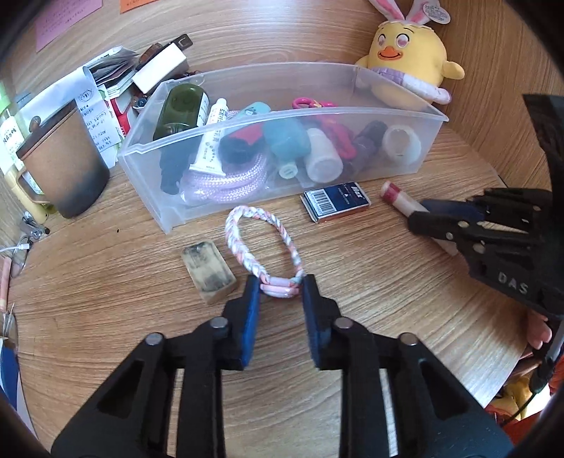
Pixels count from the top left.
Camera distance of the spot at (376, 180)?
Its depth is about 188 mm.
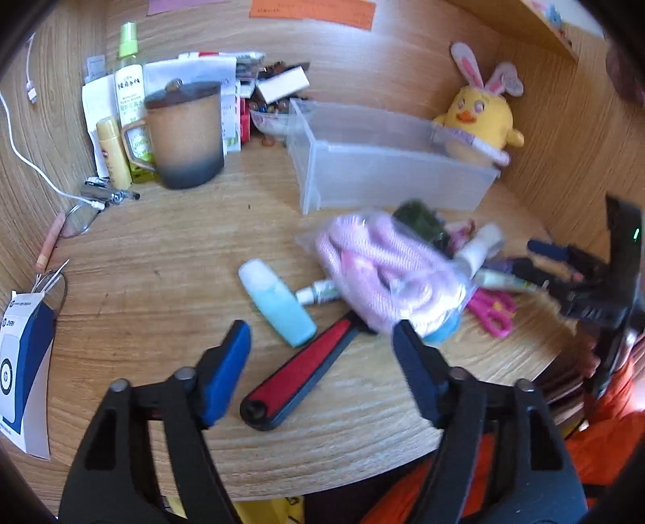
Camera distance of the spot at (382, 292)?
Its depth is about 141 mm.
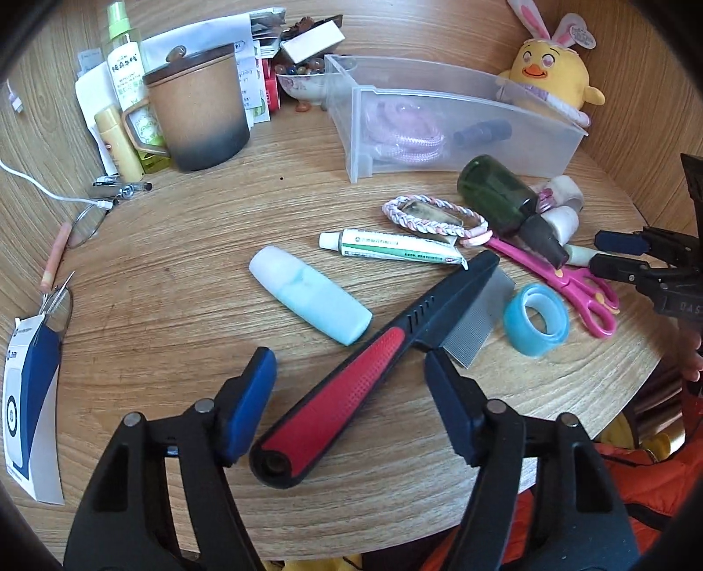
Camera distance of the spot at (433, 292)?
Its depth is about 134 mm.
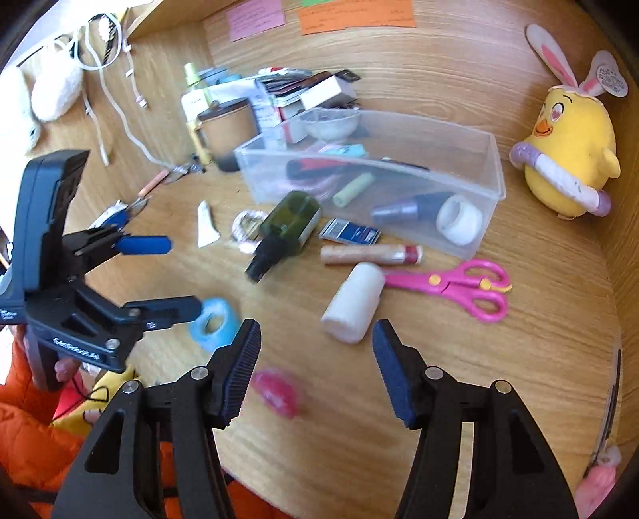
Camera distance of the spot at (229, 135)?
Its depth is about 330 mm.
